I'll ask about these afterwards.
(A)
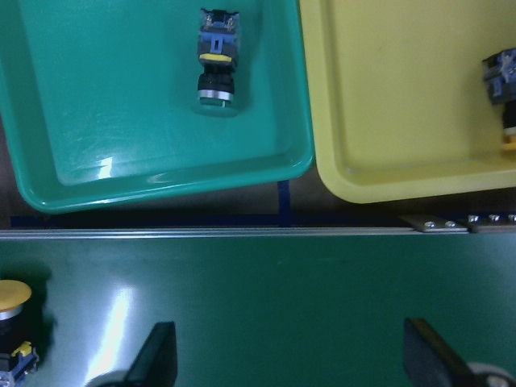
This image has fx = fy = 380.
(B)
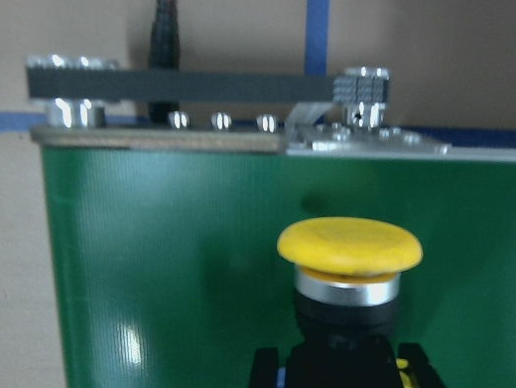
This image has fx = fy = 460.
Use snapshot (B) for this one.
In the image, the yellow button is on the right.
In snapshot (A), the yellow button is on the left.
